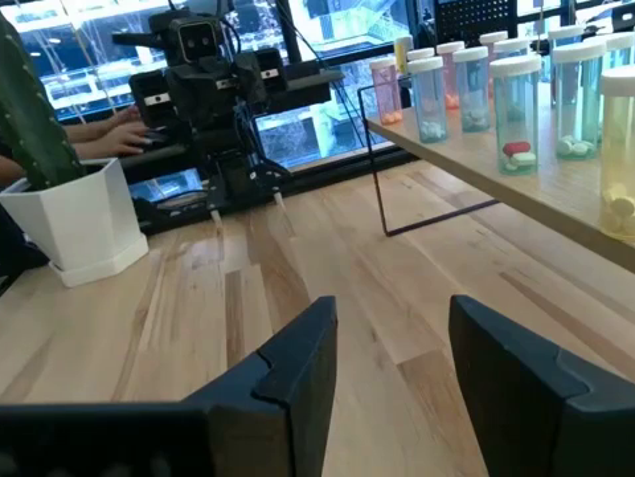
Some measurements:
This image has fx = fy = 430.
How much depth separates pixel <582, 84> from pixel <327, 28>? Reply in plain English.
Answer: Close to 133.6 inches.
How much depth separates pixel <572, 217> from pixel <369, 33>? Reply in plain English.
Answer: Close to 137.5 inches.
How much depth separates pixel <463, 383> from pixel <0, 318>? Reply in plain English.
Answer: Close to 19.2 inches.
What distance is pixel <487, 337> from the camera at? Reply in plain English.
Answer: Depth: 3.1 inches.
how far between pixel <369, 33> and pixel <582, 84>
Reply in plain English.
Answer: 151.9 inches
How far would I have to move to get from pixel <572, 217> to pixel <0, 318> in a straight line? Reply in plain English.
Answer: Around 25.9 inches, point to point.
